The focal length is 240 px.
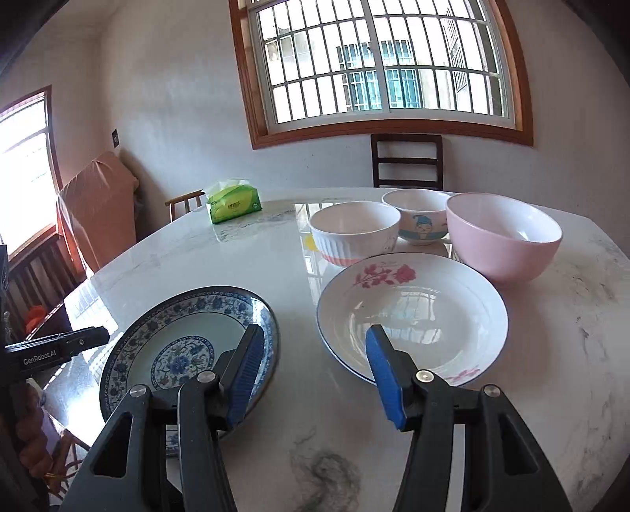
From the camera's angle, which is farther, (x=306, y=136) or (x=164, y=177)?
(x=164, y=177)

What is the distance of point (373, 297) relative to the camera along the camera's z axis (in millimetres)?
228

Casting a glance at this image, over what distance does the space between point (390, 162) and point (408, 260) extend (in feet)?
3.083

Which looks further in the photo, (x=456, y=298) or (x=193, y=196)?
(x=193, y=196)

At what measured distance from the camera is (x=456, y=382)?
0.123m

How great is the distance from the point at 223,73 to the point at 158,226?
157.4 cm

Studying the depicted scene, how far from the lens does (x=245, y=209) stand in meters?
0.563

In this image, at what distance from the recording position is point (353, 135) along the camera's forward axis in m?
1.028

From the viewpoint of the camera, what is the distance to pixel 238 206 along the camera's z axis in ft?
1.816

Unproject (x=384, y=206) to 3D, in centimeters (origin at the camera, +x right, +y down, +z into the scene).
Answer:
(9.3, -7.9, 30.5)

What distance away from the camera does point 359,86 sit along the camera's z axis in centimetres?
105.1

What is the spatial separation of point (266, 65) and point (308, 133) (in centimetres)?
62.7

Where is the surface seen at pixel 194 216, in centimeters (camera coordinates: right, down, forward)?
(-37.3, -15.7, 68.1)

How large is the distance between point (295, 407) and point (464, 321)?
6.36 inches

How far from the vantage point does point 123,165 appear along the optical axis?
1697 millimetres

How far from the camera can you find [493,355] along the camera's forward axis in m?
0.127

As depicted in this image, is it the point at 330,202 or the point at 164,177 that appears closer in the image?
the point at 330,202
